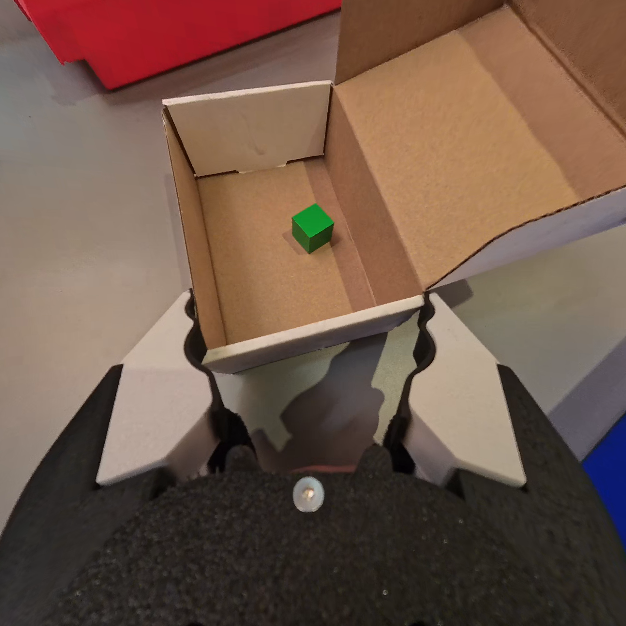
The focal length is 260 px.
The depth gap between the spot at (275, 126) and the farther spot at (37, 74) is 4.5cm.
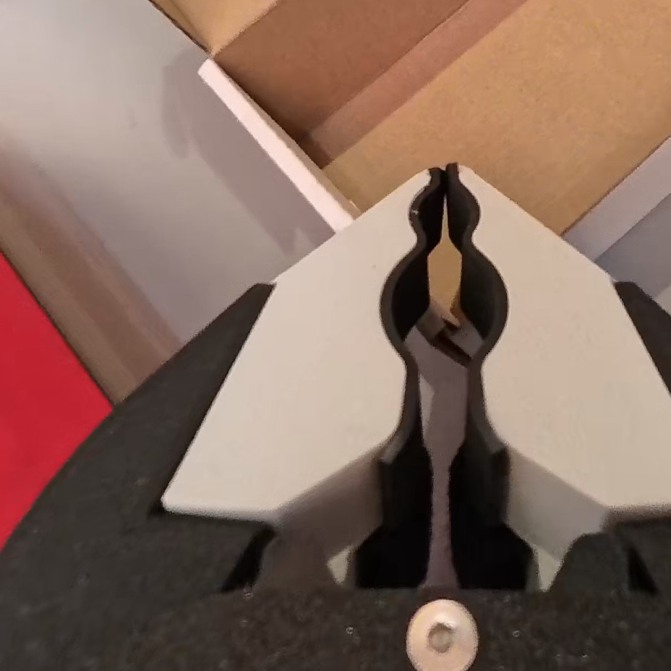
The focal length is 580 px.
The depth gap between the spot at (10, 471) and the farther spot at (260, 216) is 6.4cm.
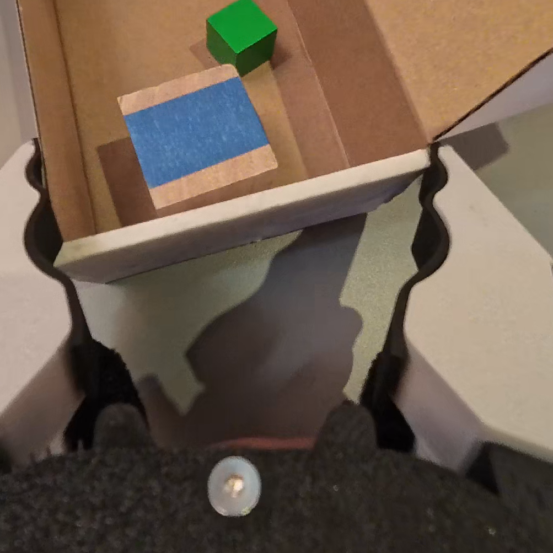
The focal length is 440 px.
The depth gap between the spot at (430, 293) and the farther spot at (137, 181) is 7.7cm.
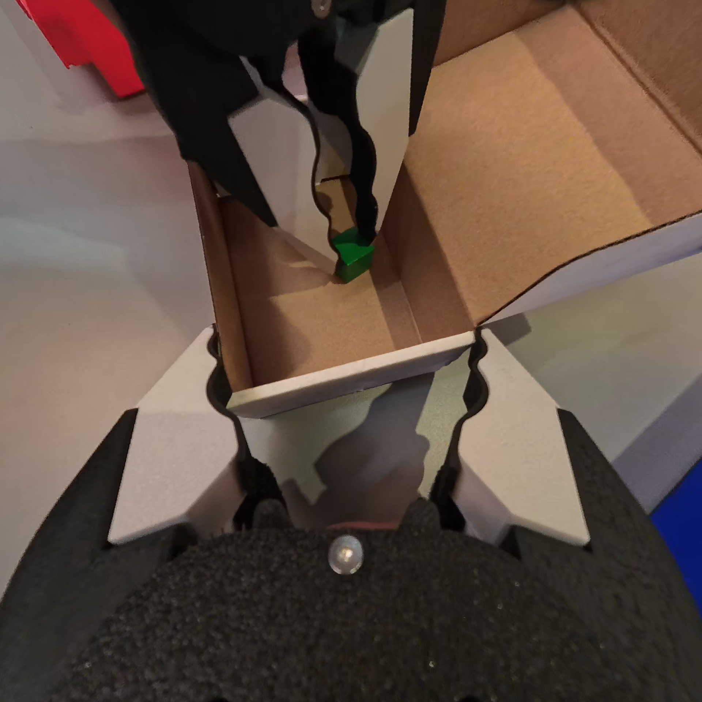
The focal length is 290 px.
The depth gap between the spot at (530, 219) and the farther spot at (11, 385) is 3.0cm.
